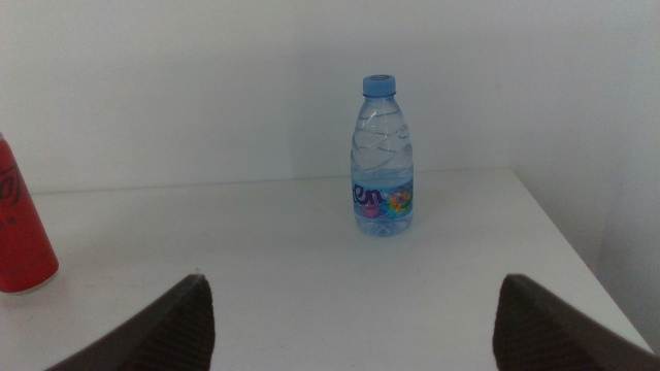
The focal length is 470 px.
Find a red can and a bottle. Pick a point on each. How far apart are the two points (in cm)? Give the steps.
Red can: at (28, 259), depth ~ 45.7 cm
Bottle: at (382, 153), depth ~ 46.2 cm
Difference across the image ~ 36.1 cm
Depth difference = 46.2 - 45.7 = 0.5 cm
Total distance = sqrt(difference across the image**2 + depth difference**2) = sqrt(36.1**2 + 0.5**2) = 36.1 cm
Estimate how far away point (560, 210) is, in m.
0.668
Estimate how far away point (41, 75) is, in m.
0.599
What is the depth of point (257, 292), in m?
0.439
